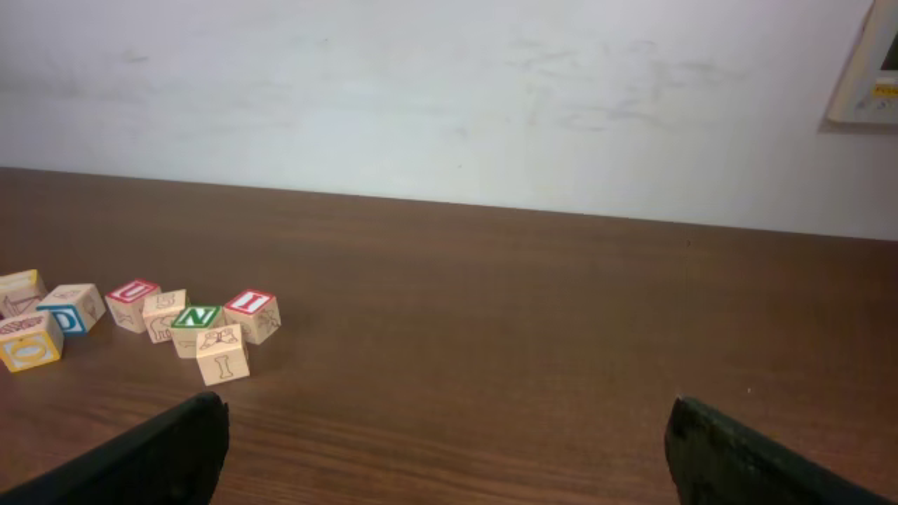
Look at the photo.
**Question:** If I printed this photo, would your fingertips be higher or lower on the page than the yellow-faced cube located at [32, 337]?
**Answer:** Lower.

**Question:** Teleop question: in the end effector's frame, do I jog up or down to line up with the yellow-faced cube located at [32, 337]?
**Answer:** Down.

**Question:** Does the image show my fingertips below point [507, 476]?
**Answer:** No.

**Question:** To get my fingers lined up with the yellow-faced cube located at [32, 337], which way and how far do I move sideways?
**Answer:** Left: 0.307 m.

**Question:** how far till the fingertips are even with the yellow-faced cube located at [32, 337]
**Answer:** 0.203 m.

